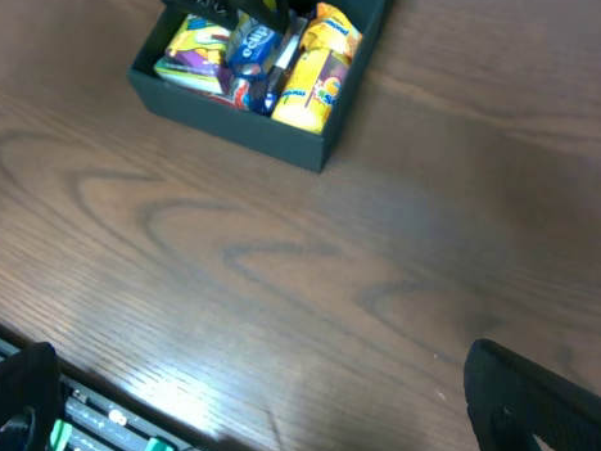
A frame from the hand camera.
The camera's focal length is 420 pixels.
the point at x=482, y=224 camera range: 41.6 cm
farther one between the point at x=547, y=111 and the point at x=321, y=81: the point at x=547, y=111
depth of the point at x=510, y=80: 45.9 cm
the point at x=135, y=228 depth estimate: 41.2 cm
